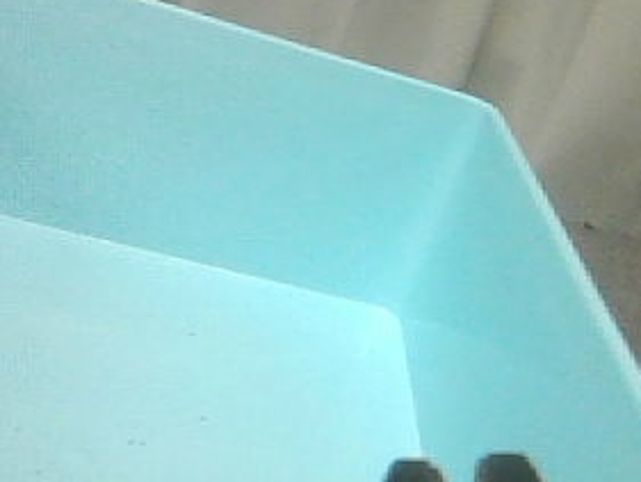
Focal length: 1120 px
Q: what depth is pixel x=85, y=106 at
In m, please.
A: Roughly 0.451 m.
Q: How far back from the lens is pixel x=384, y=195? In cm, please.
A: Roughly 46.3 cm.
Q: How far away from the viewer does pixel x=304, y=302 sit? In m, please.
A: Roughly 0.469 m.
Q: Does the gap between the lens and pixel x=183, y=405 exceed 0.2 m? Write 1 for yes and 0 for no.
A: 1
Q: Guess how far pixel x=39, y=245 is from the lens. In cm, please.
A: Roughly 45.4 cm.
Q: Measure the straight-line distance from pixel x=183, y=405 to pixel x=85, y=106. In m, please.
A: Roughly 0.135 m.
